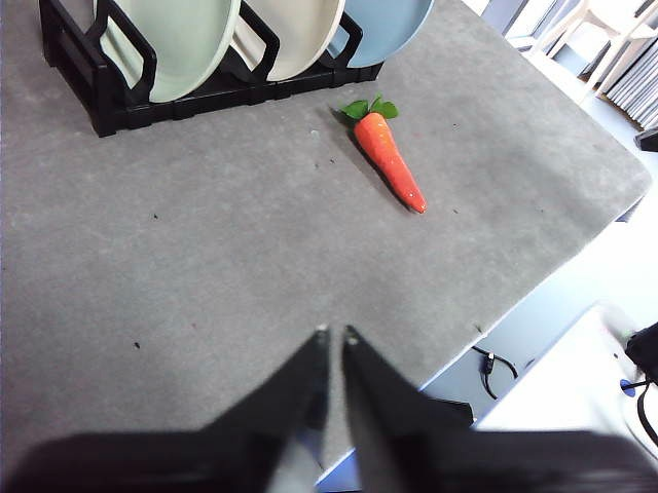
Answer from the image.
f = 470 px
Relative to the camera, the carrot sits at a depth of 0.549m.
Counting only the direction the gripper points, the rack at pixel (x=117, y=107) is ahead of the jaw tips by 0.344m.
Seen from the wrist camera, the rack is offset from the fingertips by 0.206m left.
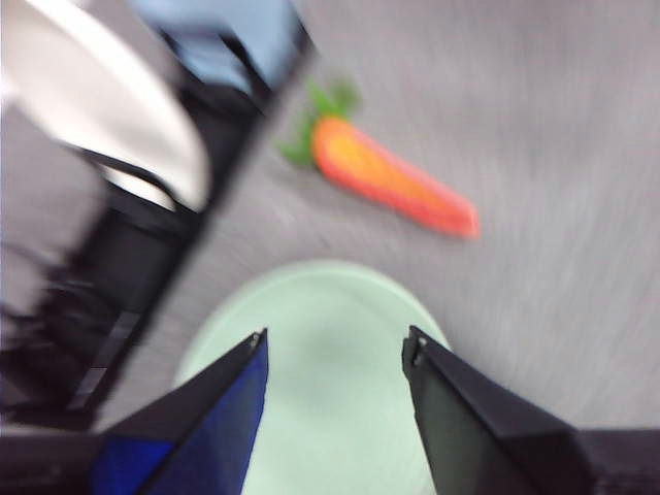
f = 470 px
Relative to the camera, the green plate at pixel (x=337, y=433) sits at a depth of 0.304m.
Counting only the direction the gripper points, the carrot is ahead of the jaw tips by 0.224m.
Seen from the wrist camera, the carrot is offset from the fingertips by 0.007m right.
